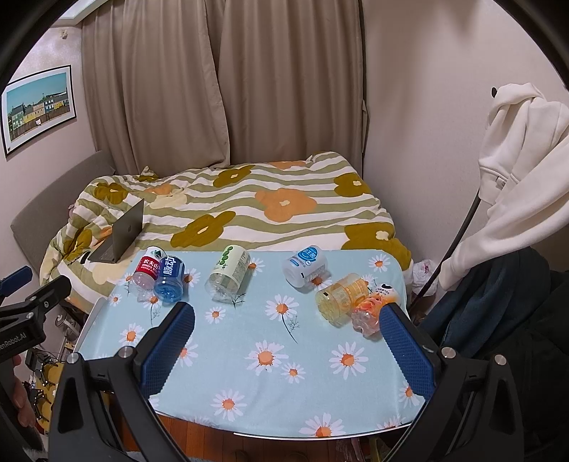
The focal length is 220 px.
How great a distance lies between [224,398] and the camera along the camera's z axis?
256mm

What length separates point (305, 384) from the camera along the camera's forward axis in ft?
0.90

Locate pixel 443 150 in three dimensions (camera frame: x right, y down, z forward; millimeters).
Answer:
(596, -314, 625)

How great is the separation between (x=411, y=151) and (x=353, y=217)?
17.85 inches

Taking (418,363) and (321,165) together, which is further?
(321,165)

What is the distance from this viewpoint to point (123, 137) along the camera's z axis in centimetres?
131.1

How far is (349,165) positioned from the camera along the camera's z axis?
1269 millimetres

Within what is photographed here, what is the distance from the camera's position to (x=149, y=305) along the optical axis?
39.9 cm

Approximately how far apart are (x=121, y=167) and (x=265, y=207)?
4.827 ft

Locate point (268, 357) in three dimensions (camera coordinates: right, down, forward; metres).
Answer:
(-0.026, 0.206, 0.316)

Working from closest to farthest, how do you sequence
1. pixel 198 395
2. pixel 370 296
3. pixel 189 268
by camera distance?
pixel 198 395
pixel 370 296
pixel 189 268

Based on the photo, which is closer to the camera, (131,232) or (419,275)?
(419,275)

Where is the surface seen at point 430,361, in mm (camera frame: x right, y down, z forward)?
(55, 48, 58)

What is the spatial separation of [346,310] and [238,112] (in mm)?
1465

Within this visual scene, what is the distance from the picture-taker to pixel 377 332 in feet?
1.10

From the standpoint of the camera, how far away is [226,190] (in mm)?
1185

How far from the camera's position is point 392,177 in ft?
3.57

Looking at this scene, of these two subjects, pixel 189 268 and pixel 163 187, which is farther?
pixel 163 187

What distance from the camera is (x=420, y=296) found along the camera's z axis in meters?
0.59

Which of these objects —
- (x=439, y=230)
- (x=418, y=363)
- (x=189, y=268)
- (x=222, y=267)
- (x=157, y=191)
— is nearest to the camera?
(x=418, y=363)

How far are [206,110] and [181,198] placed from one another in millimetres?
660

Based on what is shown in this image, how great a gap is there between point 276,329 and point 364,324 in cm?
15.2

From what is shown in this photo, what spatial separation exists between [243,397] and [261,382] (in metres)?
0.04
